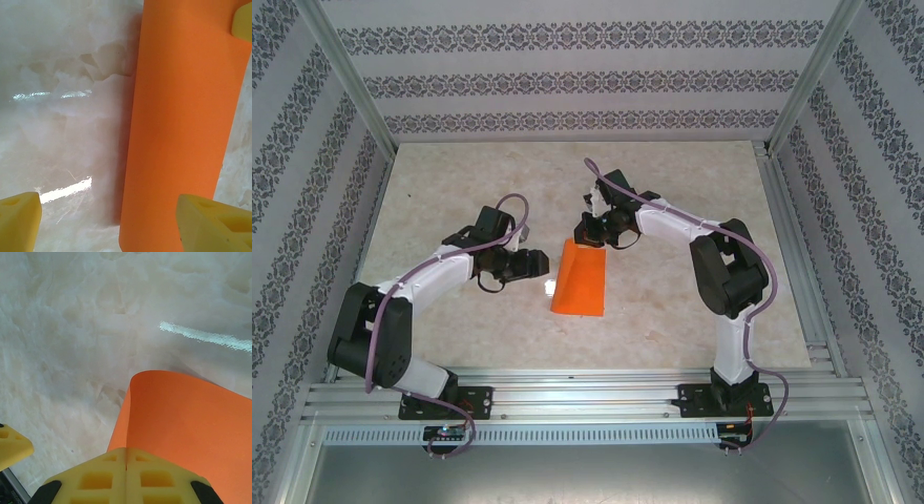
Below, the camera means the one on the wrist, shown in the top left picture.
Operator: Is pixel <168, 208> nearer the camera than pixel <9, 29> is? Yes or no?
Robot: No.
Operator: Can you tell if the sheet at <185, 130> is more than 2.4 in away from the camera? Yes or no?
Robot: Yes.
Operator: Tell me the distance between pixel <153, 178> and the sheet at <185, 130>. Report lengths in inches.
Robot: 1.5
Operator: Find the depth of pixel <153, 178>. Report lengths in inches.
Robot: 5.6
Operator: Say which is more distant from the camera: pixel <22, 122> or pixel <240, 139>.
Robot: pixel <240, 139>
